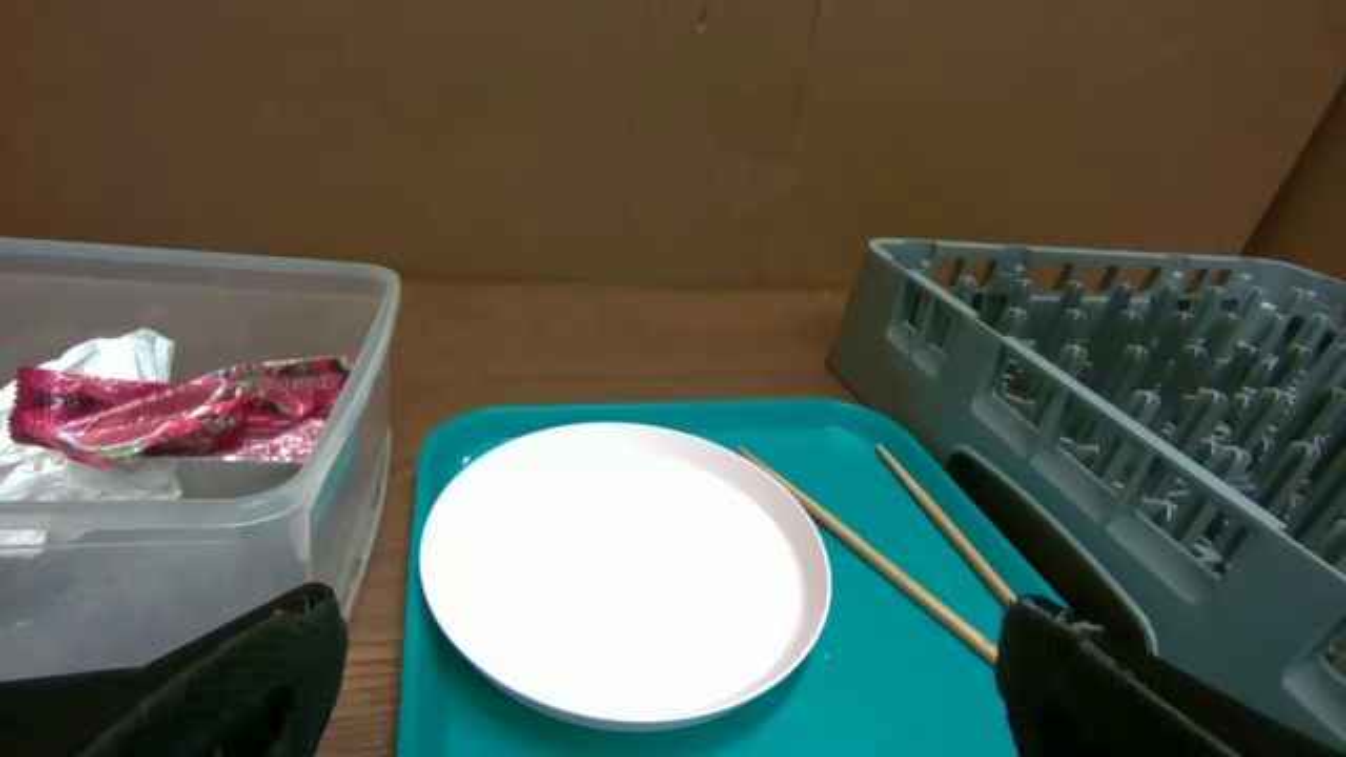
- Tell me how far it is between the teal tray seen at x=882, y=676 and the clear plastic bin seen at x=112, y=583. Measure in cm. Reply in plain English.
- The distance separating the teal tray seen at x=882, y=676 and the clear plastic bin seen at x=112, y=583 is roughly 28.1 cm.
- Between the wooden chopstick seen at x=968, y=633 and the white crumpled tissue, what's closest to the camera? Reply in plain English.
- Measured from the camera, the closer of the wooden chopstick seen at x=968, y=633 and the white crumpled tissue is the white crumpled tissue.
